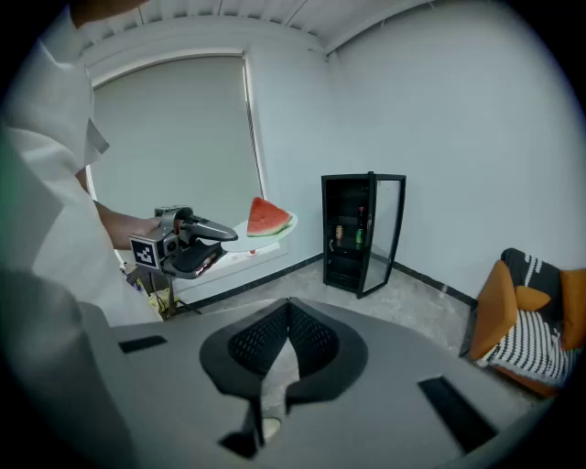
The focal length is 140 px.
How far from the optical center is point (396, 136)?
0.908m

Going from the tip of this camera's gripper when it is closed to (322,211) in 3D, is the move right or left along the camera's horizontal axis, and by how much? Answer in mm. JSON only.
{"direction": "right", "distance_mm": 246}

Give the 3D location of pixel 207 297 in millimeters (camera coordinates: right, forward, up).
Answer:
(-879, 1221, -662)

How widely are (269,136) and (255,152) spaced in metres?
0.185

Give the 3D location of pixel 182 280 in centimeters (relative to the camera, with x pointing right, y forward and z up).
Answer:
(-103.9, 106.8, -45.1)

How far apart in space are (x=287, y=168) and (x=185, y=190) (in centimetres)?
92.0

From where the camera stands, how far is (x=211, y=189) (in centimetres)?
103.8

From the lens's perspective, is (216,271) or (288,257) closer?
(216,271)

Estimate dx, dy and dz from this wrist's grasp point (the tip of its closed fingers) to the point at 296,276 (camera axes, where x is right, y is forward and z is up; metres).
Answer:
(0.047, 1.438, -0.442)

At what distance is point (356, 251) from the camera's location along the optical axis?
3.907ft

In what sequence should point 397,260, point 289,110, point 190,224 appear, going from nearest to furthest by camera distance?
point 190,224
point 289,110
point 397,260

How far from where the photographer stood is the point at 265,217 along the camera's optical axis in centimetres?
22.8

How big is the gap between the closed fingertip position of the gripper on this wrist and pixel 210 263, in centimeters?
18.1

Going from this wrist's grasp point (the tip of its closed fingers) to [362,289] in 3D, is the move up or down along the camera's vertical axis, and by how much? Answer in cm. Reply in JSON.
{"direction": "down", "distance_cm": 43.1}

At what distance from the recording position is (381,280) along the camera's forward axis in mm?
1179

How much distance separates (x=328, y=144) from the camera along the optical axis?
1.346m

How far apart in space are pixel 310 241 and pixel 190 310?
1.516m

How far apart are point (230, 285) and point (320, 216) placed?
1.229 meters

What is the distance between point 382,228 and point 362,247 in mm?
264

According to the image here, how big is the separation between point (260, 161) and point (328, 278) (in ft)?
4.217

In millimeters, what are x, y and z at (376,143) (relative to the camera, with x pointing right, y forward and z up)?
(851, 1131, 910)

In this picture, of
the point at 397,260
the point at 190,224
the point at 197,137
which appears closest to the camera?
the point at 190,224

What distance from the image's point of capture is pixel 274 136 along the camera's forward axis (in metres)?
1.091

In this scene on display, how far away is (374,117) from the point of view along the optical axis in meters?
1.005

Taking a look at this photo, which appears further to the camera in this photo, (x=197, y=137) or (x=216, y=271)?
(x=216, y=271)

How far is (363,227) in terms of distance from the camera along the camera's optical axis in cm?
113.2

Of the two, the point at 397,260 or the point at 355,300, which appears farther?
the point at 397,260
